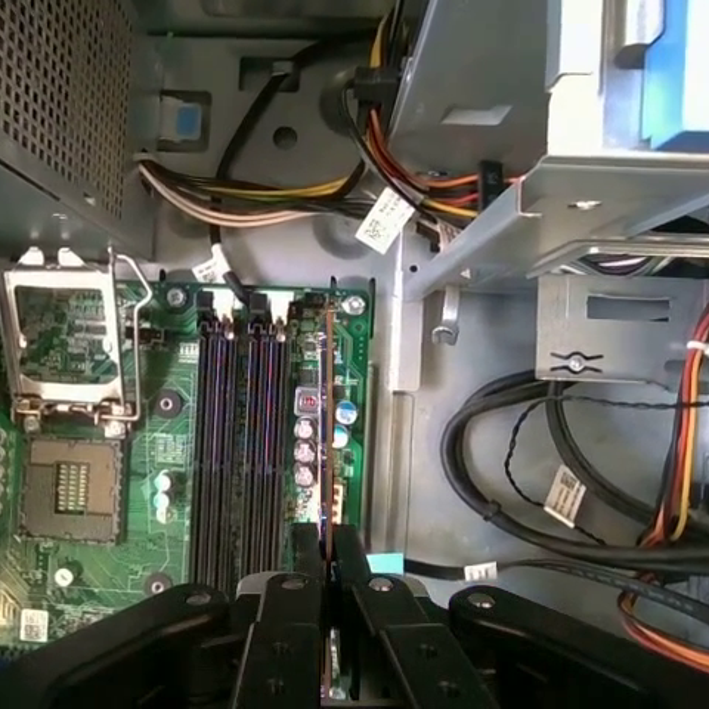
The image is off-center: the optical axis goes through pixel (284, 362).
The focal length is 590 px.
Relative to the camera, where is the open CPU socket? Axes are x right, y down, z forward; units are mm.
[-88, 52, 238]

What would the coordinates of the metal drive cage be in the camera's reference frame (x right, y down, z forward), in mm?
[40, -35, 88]

